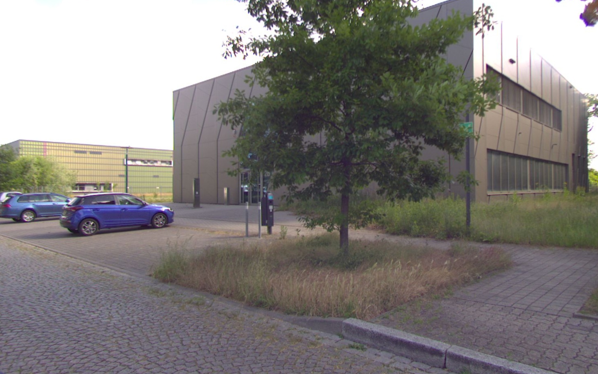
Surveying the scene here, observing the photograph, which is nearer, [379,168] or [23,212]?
[379,168]

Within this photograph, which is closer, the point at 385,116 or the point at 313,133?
the point at 385,116

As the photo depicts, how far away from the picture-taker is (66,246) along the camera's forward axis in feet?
42.2

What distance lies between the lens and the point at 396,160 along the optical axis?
7326 millimetres

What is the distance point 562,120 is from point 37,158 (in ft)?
231

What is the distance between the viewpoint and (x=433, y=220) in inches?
482

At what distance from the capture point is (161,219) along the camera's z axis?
55.1 ft

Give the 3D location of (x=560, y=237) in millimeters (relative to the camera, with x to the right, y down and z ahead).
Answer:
(6383, 1192, 9580)

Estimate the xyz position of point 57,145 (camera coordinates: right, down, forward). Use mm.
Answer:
(-45477, -7641, 79170)

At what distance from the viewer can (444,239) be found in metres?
11.0

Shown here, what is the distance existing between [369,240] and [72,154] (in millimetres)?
83512

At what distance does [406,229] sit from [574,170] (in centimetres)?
3079

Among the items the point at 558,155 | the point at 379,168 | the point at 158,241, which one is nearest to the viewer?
the point at 379,168

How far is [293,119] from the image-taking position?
7050mm

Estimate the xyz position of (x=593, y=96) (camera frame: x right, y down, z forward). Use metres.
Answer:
(55.01, -16.44, 72.46)

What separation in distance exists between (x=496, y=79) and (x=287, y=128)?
375 centimetres

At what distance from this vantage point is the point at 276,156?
6.53 m

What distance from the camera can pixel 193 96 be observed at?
34.9 m

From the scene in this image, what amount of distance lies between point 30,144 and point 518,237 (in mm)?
85866

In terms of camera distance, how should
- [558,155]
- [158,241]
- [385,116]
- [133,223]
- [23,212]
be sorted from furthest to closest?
[558,155] → [23,212] → [133,223] → [158,241] → [385,116]

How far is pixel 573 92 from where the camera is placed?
34276 millimetres

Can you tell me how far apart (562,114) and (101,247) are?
33210 mm

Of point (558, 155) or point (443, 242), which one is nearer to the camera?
point (443, 242)
